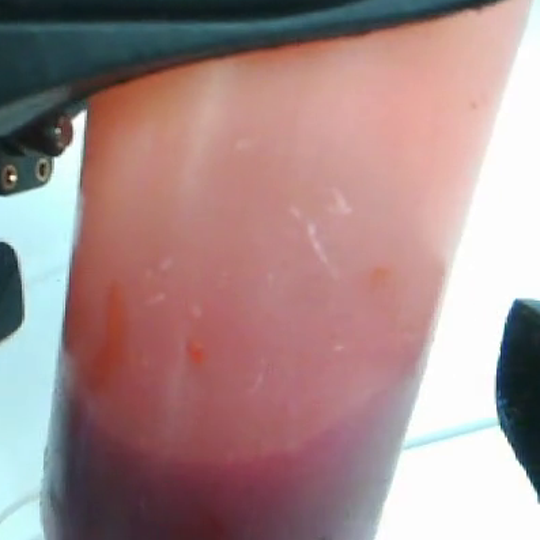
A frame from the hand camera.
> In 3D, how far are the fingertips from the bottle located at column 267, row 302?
approximately 1.3 inches
